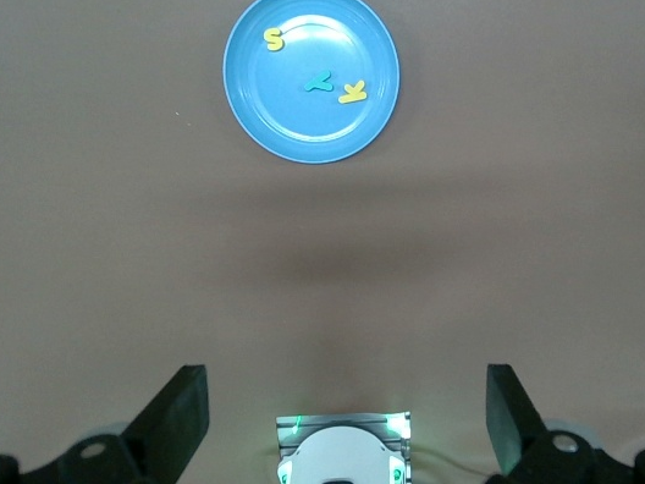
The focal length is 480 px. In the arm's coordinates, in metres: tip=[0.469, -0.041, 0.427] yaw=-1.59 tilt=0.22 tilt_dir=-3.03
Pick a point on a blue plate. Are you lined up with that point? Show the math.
Blue plate: at (310, 65)
Going straight down, the gripper lands at: (359, 143)
Error right in the picture ≈ -0.054 m
Error up in the picture ≈ 0.090 m
Picture right, in the arm's axes = (cos(yaw), sin(yaw)) = (cos(-1.59), sin(-1.59)) = (-0.019, -1.000)
Picture up, in the arm's axes = (-sin(yaw), cos(yaw)) = (1.000, -0.019)
Move = error right × picture right + error up × picture up = -0.054 × (-0.019, -1.000) + 0.090 × (1.000, -0.019) = (0.091, 0.052) m
Target = tip + move = (0.469, -0.041) + (0.091, 0.052) = (0.560, 0.011) m
Distance to move = √(0.091² + 0.052²) = 0.105 m
Lined up (within 0.02 m)? 0.105 ≥ 0.02, so no
